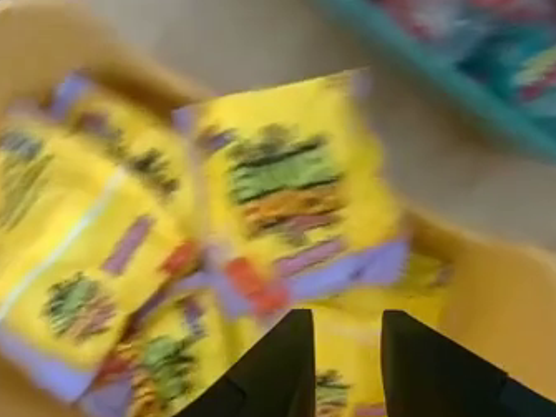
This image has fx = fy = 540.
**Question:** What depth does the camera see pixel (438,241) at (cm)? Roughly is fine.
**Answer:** 20

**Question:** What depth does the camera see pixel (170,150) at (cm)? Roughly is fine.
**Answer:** 20

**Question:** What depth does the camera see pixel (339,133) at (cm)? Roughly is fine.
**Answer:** 16

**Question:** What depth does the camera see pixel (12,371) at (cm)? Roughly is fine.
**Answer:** 20

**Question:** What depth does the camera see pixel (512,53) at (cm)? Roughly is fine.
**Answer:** 18

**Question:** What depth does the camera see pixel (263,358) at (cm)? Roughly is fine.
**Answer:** 8

